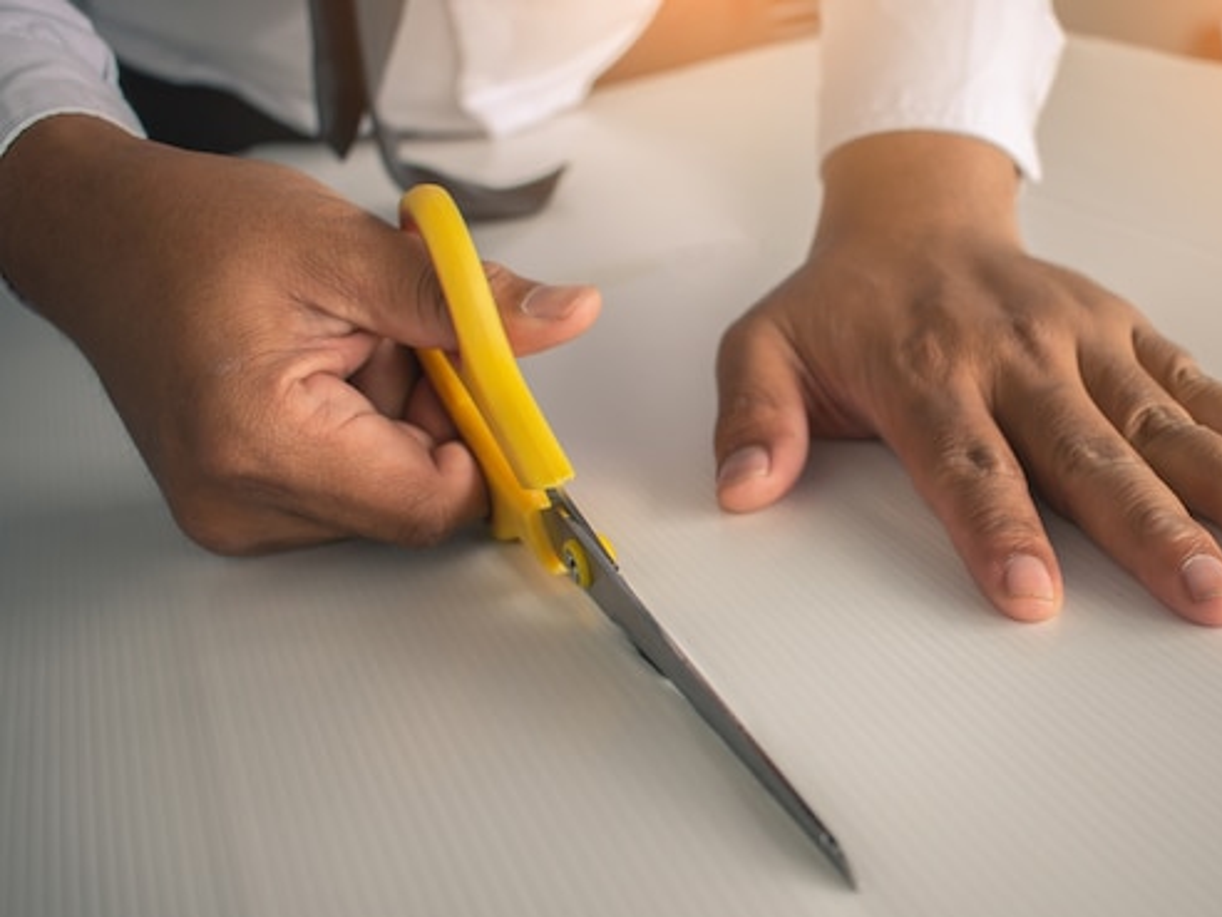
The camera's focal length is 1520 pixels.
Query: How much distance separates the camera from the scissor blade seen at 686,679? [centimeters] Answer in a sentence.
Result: The scissor blade seen at 686,679 is at a depth of 35.6 cm.
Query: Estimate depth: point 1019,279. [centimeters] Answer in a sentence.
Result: Point 1019,279 lies at roughly 47.2 cm from the camera.
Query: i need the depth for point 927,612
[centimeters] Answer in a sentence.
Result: In camera coordinates, point 927,612 has a depth of 39.1 cm.
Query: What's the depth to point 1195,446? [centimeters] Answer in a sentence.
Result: Point 1195,446 appears at a camera distance of 41.7 cm.
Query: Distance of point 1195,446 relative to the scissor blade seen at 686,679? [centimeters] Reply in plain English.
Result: Straight-line distance, the scissor blade seen at 686,679 to point 1195,446: 16.0 cm.
